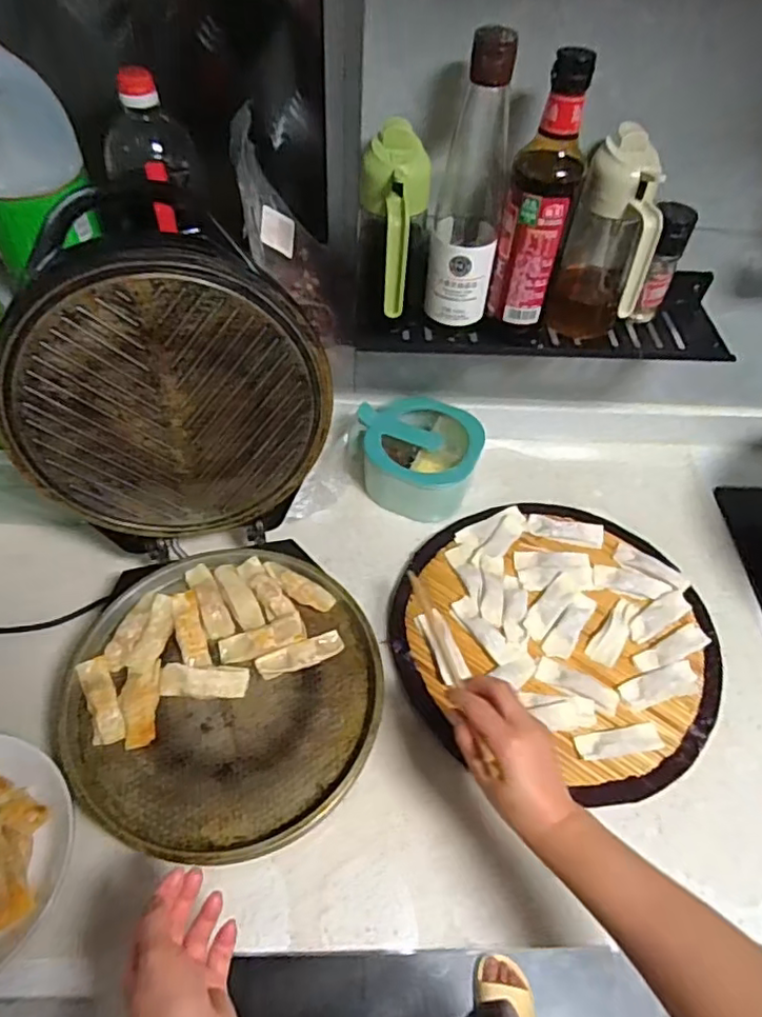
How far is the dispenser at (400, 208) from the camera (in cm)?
59.5
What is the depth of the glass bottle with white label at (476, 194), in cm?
57.6
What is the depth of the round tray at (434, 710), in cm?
70.3
